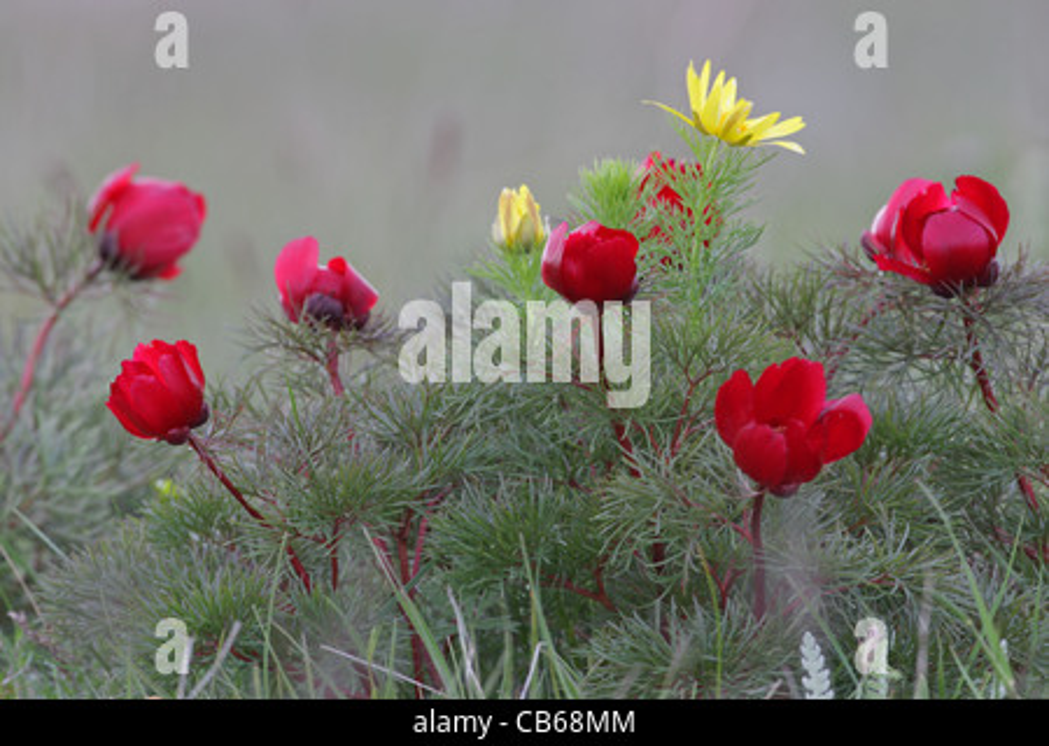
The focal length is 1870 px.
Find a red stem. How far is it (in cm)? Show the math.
Pixel: (248, 507)
Opposite edges: (189, 437), (311, 588)
Size in the image = √((311 - 189)² + (588 - 437)²) = 194 px
True size ≈ 7.5 cm
Distance from the camera = focal length · true size / size in the image = 1870 · 7.5 / 194 = 72.3 cm
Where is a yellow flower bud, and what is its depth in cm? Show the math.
Pixel: (518, 220)
Opposite edges: (516, 189), (521, 250)
Size in the image = √((521 - 516)² + (250 - 189)²) = 61 px
True size ≈ 2.5 cm
Distance from the camera = focal length · true size / size in the image = 1870 · 2.5 / 61 = 76.6 cm
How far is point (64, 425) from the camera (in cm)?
103.9
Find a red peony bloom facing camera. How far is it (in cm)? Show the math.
Pixel: (789, 425)
Opposite edges: (714, 418), (868, 430)
Size in the image = √((868 - 714)² + (430 - 418)²) = 154 px
True size ≈ 5.4 cm
Distance from the camera = focal length · true size / size in the image = 1870 · 5.4 / 154 = 65.6 cm
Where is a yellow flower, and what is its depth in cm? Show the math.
Pixel: (733, 113)
Opposite edges: (653, 101), (803, 150)
Size in the image = √((803 - 653)² + (150 - 101)²) = 158 px
True size ≈ 6.1 cm
Distance from the camera = focal length · true size / size in the image = 1870 · 6.1 / 158 = 72.2 cm
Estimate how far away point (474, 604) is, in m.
0.772
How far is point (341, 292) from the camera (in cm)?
78.2
